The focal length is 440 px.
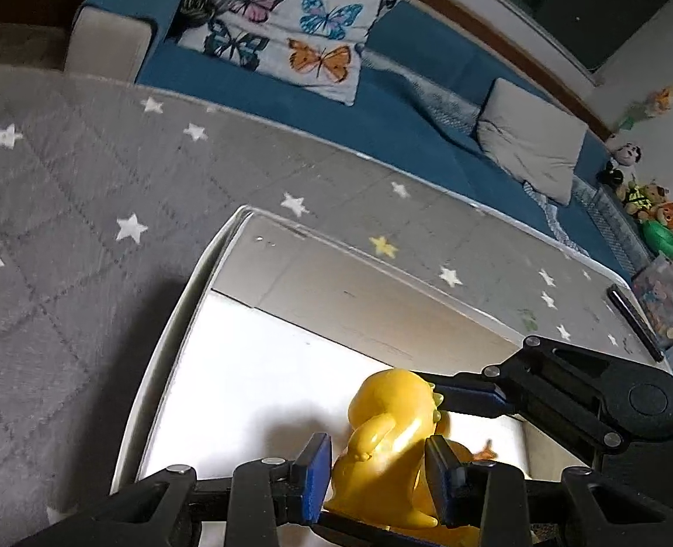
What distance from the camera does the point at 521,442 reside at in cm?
30.1

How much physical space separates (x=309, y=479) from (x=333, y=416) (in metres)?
0.141

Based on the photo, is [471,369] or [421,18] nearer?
[471,369]

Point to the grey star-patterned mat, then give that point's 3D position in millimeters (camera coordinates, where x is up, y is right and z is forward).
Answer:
(55, 256), at (16, -166, 217)

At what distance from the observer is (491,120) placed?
176.2 centimetres

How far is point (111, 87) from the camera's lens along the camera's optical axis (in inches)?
13.31

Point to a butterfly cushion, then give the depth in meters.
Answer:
(294,34), 1.221 meters

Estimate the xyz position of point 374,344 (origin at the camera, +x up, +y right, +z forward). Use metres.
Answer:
(-0.044, 0.024, 0.269)

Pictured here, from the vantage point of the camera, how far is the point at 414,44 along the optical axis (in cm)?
155.8

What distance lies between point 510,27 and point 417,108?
102.8cm

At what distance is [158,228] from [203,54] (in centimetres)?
112.0

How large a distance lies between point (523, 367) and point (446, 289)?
17.2 centimetres

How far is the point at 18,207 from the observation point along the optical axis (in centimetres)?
22.2

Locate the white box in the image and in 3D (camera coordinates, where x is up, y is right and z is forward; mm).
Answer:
(183,326), at (-19, -59, 158)

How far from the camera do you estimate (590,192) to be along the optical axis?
82.46 inches

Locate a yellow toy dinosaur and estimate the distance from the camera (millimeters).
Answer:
(391, 443), 153 millimeters

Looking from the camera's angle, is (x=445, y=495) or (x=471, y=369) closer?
(x=445, y=495)

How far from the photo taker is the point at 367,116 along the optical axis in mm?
1370

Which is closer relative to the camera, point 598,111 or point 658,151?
point 658,151

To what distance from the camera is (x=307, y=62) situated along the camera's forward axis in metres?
1.265

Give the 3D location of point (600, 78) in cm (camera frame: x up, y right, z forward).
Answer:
(144.0, 175.3, 238.4)
